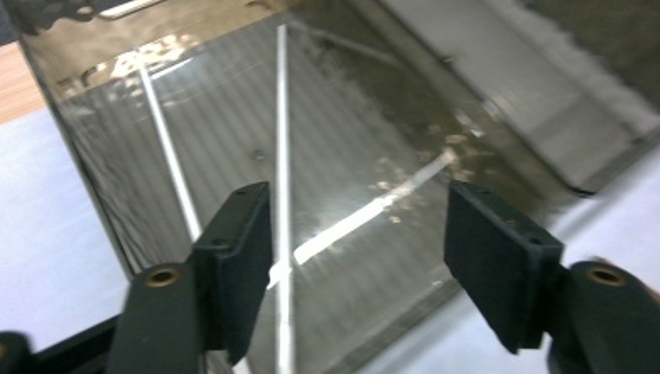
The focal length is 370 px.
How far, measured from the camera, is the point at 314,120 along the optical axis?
25.1 centimetres

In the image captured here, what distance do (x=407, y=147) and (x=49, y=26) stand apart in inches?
9.30

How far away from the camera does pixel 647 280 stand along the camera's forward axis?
0.220 meters

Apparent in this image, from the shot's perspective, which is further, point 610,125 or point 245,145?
point 610,125

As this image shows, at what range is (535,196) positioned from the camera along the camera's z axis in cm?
16.9

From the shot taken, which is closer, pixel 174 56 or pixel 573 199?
pixel 573 199

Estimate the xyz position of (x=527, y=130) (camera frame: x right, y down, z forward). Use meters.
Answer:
(0.141, -0.040, 0.260)

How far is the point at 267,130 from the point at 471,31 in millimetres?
190

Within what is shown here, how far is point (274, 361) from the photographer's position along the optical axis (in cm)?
18.4

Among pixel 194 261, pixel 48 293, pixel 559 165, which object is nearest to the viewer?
pixel 194 261

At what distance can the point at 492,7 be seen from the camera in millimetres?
311

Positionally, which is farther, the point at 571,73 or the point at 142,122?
the point at 571,73

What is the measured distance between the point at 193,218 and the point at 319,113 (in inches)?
4.25

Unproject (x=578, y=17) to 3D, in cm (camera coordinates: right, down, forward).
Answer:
(17.8, -12.2, 26.0)

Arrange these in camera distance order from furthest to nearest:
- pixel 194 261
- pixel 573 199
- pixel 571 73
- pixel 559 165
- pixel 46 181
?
pixel 571 73
pixel 559 165
pixel 46 181
pixel 573 199
pixel 194 261

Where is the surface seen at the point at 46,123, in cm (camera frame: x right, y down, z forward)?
(-18.8, -4.2, 24.1)

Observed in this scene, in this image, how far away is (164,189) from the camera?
222 mm

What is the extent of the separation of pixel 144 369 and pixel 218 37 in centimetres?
27.4

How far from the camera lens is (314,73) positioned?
26.8cm

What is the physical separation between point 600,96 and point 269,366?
29.8 centimetres

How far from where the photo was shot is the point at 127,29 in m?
0.254

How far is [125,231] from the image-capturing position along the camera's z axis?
0.153 metres

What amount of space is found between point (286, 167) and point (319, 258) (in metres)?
0.061
